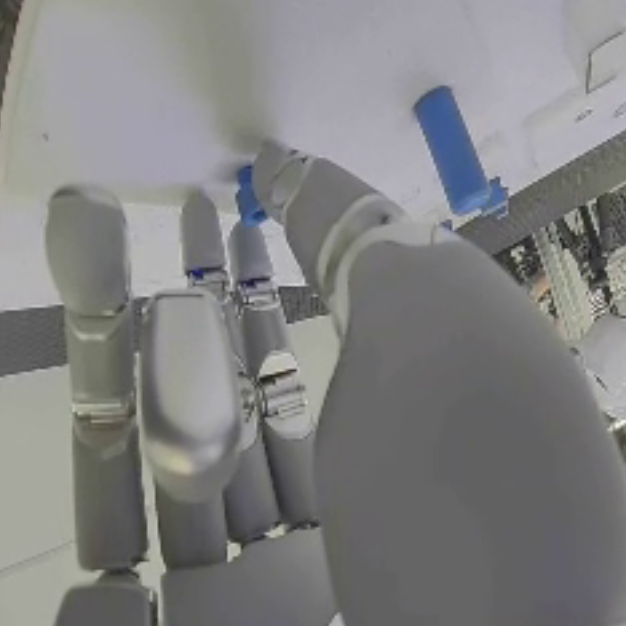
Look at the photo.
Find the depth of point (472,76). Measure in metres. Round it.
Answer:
I'd say 0.13 m.
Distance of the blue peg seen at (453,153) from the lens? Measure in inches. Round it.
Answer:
5 in.
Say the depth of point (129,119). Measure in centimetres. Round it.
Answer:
9 cm.
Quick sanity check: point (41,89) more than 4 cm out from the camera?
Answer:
yes
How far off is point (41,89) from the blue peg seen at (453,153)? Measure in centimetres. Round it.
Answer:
About 13 cm.
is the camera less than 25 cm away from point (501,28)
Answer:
yes
